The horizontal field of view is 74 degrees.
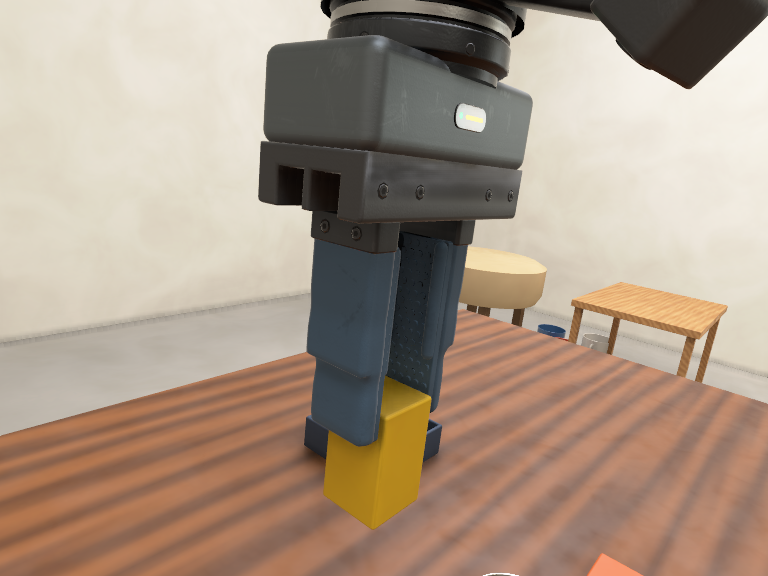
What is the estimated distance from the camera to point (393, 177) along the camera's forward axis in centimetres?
14.8

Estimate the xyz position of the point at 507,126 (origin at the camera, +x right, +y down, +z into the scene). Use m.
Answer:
(0.046, -0.060, 0.189)

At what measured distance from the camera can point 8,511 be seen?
303 millimetres

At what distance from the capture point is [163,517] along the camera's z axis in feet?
1.026

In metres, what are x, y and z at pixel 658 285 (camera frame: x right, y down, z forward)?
(1.769, -0.016, 3.282)

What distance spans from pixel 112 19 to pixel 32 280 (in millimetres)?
1242

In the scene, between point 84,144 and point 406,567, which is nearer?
point 406,567

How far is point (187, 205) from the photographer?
279.8 centimetres

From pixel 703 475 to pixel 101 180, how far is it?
267.0cm

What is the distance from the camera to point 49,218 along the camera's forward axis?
231.3 centimetres

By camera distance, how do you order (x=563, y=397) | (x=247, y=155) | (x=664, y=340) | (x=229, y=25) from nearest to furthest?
(x=563, y=397) < (x=229, y=25) < (x=247, y=155) < (x=664, y=340)

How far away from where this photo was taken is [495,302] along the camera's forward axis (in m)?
2.152

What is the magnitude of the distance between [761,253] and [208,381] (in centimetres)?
337.3

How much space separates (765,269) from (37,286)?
3.820 meters

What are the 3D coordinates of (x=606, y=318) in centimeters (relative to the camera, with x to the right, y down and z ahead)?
(153.7, 21.1, 351.7)

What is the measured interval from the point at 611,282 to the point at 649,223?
17.82 inches

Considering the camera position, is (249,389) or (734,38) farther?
(249,389)

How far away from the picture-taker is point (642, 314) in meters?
2.100

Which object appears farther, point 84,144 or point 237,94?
point 237,94

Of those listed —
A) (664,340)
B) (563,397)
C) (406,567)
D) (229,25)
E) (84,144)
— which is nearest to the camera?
(406,567)

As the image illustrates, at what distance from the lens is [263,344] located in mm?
2612

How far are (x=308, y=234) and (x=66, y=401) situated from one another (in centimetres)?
193.8

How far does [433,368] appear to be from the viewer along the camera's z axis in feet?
0.694
